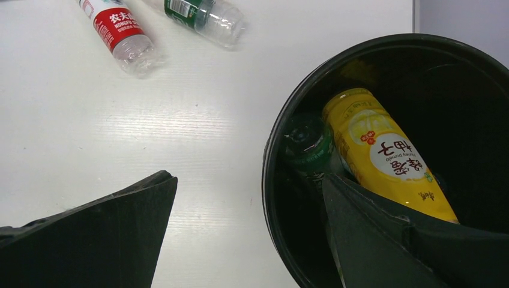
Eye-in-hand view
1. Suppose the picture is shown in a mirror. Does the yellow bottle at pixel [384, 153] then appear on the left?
Yes.
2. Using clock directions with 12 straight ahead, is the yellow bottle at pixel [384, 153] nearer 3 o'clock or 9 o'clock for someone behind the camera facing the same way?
3 o'clock.
